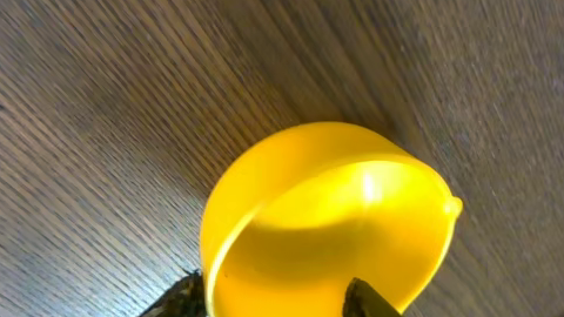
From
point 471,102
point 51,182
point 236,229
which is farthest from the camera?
point 471,102

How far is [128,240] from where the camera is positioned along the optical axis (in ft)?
0.365

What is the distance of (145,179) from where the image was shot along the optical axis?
0.106 metres

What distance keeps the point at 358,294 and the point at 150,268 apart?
64 mm

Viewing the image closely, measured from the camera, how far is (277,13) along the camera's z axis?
10.0 centimetres

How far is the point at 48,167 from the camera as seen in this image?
98 millimetres

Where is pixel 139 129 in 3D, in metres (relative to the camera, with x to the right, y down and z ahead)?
(-0.038, -0.008, 0.101)

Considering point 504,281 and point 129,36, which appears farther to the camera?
point 504,281

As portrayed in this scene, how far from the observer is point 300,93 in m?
0.109

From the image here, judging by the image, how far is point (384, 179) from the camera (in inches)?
4.17

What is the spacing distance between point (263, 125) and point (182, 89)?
24 mm

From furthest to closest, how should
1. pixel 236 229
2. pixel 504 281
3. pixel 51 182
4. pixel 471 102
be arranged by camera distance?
pixel 504 281 → pixel 471 102 → pixel 51 182 → pixel 236 229

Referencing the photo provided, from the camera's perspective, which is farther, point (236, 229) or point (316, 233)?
point (316, 233)

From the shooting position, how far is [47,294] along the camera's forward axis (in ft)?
0.362

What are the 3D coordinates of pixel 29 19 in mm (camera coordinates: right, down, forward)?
(-57, -32, 86)

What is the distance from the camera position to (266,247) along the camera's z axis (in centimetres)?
11.6

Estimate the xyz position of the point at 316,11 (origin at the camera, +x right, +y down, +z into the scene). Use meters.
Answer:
(0.009, -0.039, 0.102)

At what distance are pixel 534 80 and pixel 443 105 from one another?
3.5 centimetres

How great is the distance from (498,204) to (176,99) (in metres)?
0.123

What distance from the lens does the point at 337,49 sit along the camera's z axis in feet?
0.352

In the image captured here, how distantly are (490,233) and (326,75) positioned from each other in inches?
3.78

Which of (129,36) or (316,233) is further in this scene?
(316,233)

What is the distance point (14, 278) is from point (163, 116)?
0.208 feet
